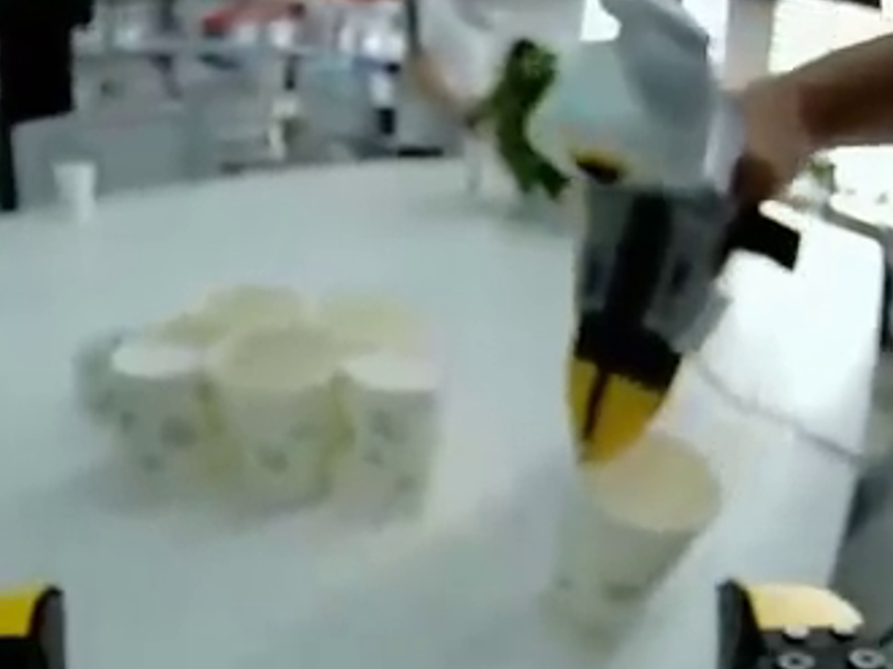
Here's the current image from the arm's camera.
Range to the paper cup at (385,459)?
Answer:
30.0 cm
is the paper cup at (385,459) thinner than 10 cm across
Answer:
Yep
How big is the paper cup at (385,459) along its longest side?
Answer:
9.1 cm
